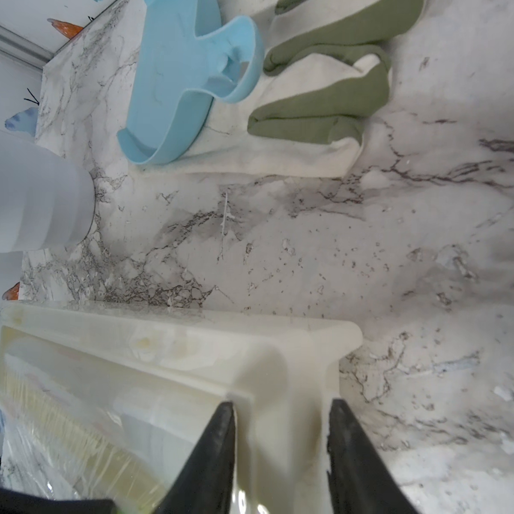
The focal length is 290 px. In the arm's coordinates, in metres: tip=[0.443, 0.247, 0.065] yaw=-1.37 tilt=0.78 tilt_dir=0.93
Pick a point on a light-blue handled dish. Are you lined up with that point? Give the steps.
Light-blue handled dish: pixel (192, 68)
Spot straight below the gripper: (277, 419)
Gap right in the picture ≈ -0.113 m
Gap up in the picture ≈ 0.195 m
Picture right, in the arm's axes = (cos(yaw), sin(yaw)) = (cos(-1.37), sin(-1.37)) = (0.199, -0.980)
Picture up, in the arm's axes = (-sin(yaw), cos(yaw)) = (0.980, 0.199)
Move = gap right × picture right + gap up × picture up = -0.113 × (0.199, -0.980) + 0.195 × (0.980, 0.199) = (0.169, 0.150) m
Target = tip + move = (0.443, 0.247) + (0.169, 0.150) = (0.612, 0.397) m
Distance to move = √(0.169² + 0.150²) = 0.226 m
Lined up (within 0.02 m)? 0.226 ≥ 0.02, so no
